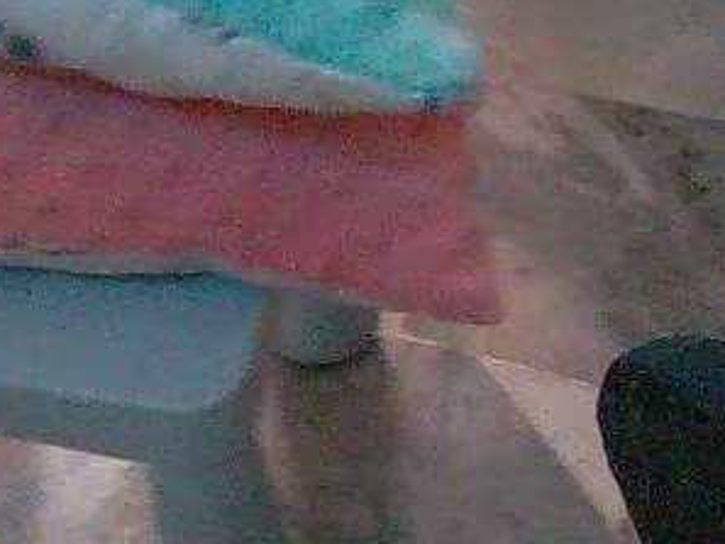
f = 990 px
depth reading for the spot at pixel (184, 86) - 26.5 cm.
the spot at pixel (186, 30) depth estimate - 24.6 cm.
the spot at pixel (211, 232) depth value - 31.2 cm.
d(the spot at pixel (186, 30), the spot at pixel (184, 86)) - 2.3 cm.
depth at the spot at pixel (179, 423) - 34.7 cm.
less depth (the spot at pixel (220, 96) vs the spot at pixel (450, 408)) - The spot at pixel (220, 96).
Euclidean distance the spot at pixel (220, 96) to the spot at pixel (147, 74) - 2.1 cm.
